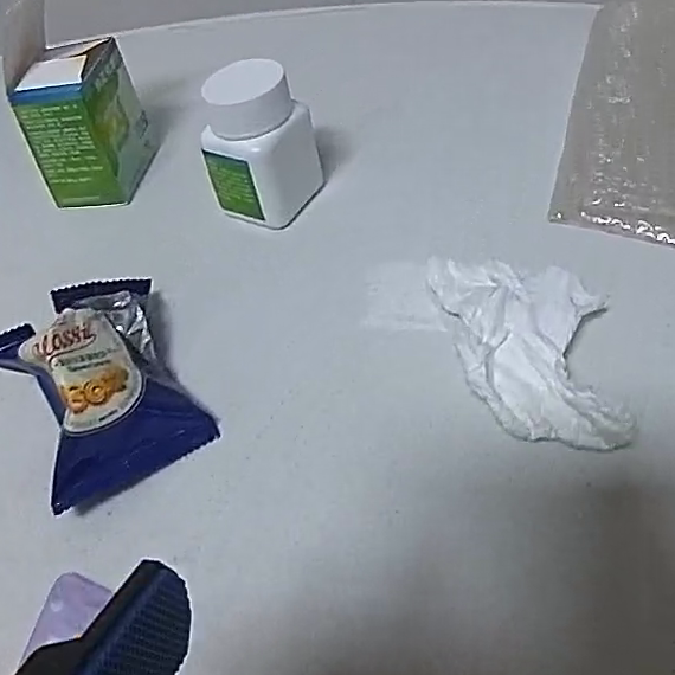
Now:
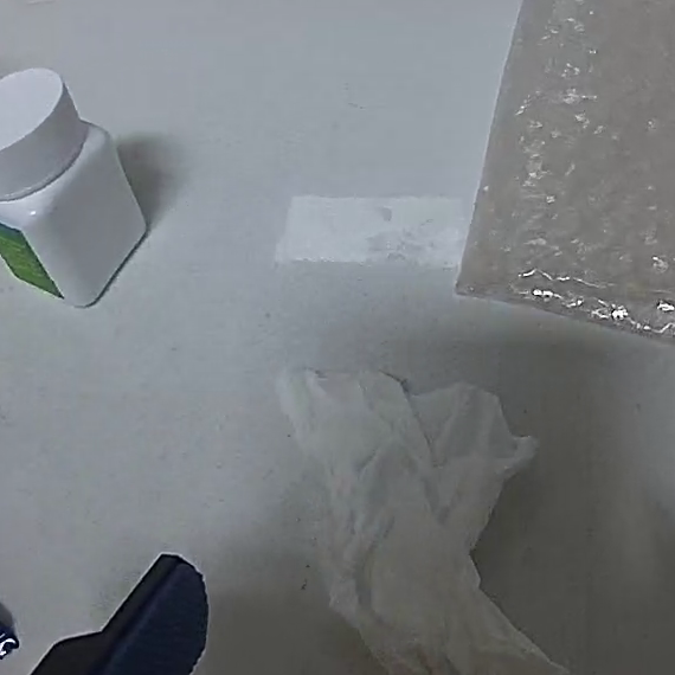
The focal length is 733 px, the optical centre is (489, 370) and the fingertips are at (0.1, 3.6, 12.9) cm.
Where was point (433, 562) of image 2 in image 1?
[536, 365]
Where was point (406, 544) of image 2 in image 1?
[518, 350]
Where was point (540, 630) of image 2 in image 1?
[612, 398]
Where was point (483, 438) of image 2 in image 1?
[568, 294]
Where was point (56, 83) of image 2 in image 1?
[278, 68]
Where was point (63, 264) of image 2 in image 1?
[272, 191]
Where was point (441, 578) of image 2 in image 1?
[541, 374]
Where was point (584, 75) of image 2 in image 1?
[632, 85]
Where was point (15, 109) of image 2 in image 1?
[246, 81]
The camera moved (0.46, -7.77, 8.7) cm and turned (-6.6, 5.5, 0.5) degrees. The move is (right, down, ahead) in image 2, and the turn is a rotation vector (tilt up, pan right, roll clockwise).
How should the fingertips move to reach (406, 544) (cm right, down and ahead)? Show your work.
Match in image 1: (518, 350)
Lens distortion: small
With the camera's turn undone = (518, 350) rotated by (6.6, -5.5, -0.5) degrees = (447, 265)
Disparity in y = 265 - 544 = -279 px
Pixels from centre = 265 - 370 = -105 px
Depth = (focal length · move down - pixels from centre · move ahead) / disparity = (733 · (-7.77) - (-105) · 8.7) / (-279) = (-5695.41 - (-913.5)) / (-279) = -4781.91 / (-279) = 17.1 cm
Right of the camera = (x - centre x) · depth / focal length = (406 - 489) · 17.1 / 733 = -1.9 cm
Down from the camera = (y - centre y) · depth / focal length = (544 - 370) · 17.1 / 733 = 4.1 cm
Offset = (right, down, depth) - fingertips = (-1.9, 4.1, 17.1) - (0.1, 3.6, 12.9) = (-2.0, 0.5, 4.2) cm
Between the fingers? no
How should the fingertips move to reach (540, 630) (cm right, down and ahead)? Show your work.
Match in image 1: (612, 398)
Lens distortion: small
With the camera's turn undone = (612, 398) rotated by (6.6, -5.5, -0.5) degrees = (541, 313)
Disparity in y = 313 - 630 = -317 px
Pixels from centre = 313 - 370 = -57 px
Depth = (focal length · move down - pixels from centre · move ahead) / disparity = (733 · (-7.77) - (-57) · 8.7) / (-317) = (-5695.41 - (-495.9)) / (-317) = -5199.51 / (-317) = 16.4 cm
Right of the camera ≈ 1.2 cm
Down from the camera ≈ 6.1 cm
Offset = (right, down, depth) - fingertips = (1.2, 6.1, 16.4) - (0.1, 3.6, 12.9) = (1.1, 2.5, 3.5) cm
Between the fingers? no
